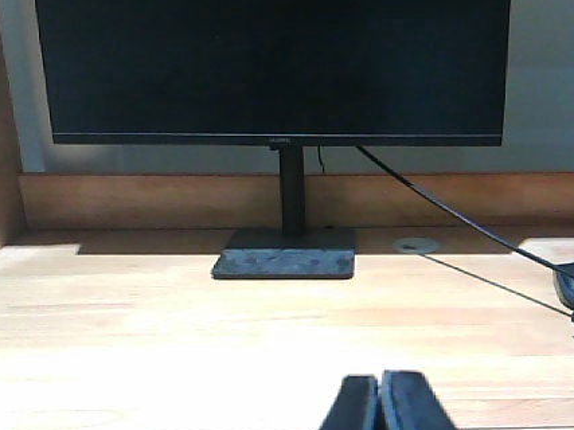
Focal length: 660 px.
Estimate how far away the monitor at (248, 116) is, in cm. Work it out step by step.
Actual size ≈ 54.7 cm
Edge pixels: (50, 116), (503, 116)
Apparent size = 503 - 50 = 453 px
Depth = focal length * actual size / apparent size = 660 * 54.7 / 453 = 79.7 cm
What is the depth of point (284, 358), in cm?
63.2
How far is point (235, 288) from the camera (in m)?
0.79
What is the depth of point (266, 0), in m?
0.77
